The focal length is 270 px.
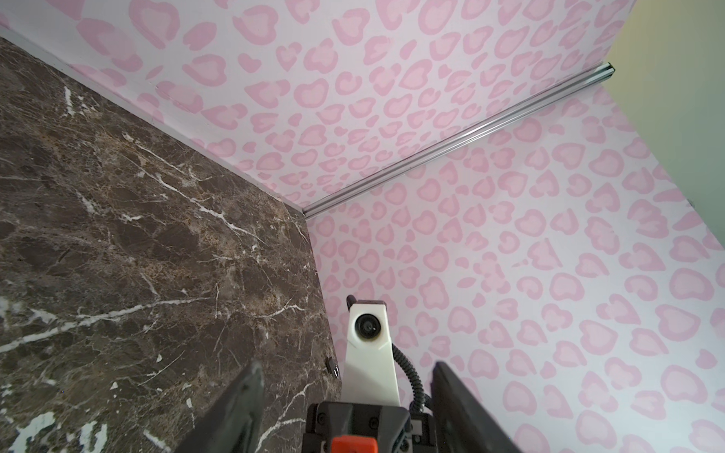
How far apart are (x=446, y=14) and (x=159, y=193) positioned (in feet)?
1.87

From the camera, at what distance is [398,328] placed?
2.700 ft

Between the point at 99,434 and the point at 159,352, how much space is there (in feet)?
0.29

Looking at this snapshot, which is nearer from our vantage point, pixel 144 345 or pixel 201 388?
pixel 144 345

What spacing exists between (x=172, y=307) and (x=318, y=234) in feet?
2.01

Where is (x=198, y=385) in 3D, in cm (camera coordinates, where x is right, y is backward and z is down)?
(-22.4, -36.3, 20.2)

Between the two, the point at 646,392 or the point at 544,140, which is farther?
the point at 544,140

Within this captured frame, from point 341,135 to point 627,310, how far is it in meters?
0.78

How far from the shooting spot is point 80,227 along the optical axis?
291 millimetres

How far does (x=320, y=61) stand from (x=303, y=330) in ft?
1.80

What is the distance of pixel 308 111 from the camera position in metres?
0.58

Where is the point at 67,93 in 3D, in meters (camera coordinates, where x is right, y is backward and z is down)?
(-0.381, -0.324, -0.161)

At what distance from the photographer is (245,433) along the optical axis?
7.7 cm

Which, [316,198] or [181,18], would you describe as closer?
[181,18]

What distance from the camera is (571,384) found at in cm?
68.5

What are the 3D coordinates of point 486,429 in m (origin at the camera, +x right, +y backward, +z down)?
(0.029, -0.067, 0.044)

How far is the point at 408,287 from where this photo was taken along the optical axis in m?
0.84

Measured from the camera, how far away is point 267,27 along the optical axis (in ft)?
1.34

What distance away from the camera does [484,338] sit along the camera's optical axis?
754 mm

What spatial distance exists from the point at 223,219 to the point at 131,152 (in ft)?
0.60

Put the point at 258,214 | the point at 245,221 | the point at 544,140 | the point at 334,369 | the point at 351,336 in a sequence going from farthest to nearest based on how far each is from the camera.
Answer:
1. the point at 544,140
2. the point at 334,369
3. the point at 258,214
4. the point at 245,221
5. the point at 351,336

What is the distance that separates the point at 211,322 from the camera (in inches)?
16.39

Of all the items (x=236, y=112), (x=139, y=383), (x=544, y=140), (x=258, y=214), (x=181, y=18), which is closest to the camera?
(x=139, y=383)
